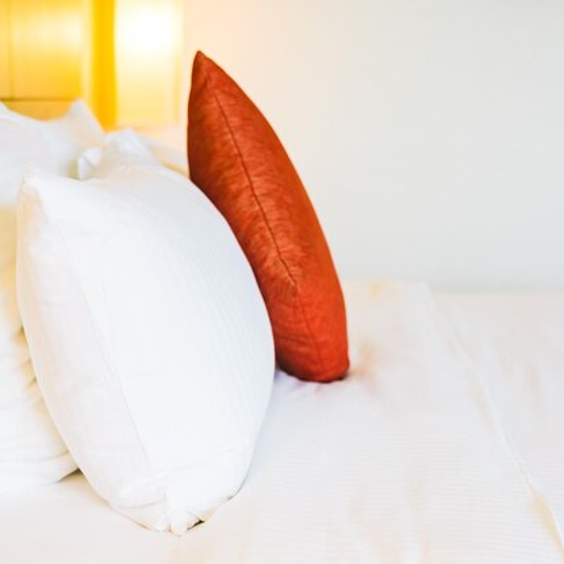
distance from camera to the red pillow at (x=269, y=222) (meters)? 2.00
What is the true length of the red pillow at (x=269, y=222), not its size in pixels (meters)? 0.46
